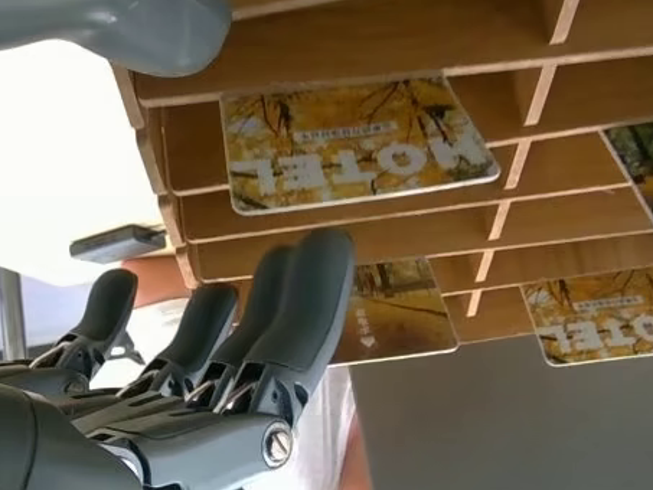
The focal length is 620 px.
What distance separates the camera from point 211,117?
17.6cm

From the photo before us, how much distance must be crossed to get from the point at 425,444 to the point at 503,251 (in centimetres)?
15.8

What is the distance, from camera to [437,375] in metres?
0.37

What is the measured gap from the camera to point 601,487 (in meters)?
0.34

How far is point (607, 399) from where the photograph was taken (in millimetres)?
365

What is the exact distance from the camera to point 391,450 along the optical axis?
0.35 metres

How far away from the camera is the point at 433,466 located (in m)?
0.35

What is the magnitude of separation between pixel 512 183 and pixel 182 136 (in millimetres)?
96

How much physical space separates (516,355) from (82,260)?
363 mm

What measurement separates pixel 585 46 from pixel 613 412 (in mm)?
272

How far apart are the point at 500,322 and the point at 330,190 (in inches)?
6.13

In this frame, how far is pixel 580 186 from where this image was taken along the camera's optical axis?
19.6cm

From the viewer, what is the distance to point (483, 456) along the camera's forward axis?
350 mm

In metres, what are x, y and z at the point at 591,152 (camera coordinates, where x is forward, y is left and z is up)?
(0.199, -0.077, 0.027)

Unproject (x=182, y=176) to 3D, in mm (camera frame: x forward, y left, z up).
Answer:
(169, 40, 19)

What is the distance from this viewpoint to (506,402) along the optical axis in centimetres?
36.3

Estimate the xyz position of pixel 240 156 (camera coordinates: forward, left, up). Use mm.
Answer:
(132, 19, 19)
